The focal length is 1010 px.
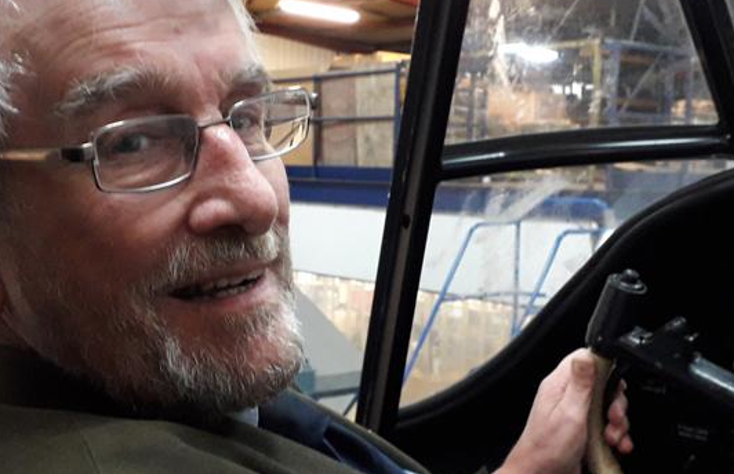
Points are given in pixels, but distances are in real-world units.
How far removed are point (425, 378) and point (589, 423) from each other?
0.72m

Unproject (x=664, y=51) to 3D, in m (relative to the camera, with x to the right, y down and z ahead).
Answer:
(0.57, -0.36, 1.95)

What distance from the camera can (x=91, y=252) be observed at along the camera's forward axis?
0.85 m

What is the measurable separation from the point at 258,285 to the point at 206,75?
192mm

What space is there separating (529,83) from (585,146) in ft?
0.54

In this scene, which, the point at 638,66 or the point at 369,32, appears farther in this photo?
the point at 369,32

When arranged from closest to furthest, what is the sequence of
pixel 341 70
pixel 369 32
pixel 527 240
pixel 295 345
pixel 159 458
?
pixel 159 458
pixel 295 345
pixel 527 240
pixel 341 70
pixel 369 32

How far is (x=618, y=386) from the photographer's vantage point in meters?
1.62

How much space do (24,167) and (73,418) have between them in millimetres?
219

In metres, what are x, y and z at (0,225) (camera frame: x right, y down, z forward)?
(-0.32, -0.01, 0.88)

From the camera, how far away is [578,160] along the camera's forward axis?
6.44 ft

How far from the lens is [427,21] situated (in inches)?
68.7

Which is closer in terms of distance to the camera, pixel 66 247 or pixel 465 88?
pixel 66 247

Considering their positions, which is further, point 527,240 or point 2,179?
point 527,240

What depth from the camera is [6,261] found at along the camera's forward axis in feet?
2.89

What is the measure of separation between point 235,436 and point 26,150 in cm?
31

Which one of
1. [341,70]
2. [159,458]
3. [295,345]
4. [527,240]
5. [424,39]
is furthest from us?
[341,70]

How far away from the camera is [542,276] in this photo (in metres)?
2.18

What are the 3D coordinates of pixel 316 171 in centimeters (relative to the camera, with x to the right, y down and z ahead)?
(-34, -44, 679)

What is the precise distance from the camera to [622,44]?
196 centimetres

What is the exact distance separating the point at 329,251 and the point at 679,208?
172 inches

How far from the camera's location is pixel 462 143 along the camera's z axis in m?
1.90

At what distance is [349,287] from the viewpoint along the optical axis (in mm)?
4638
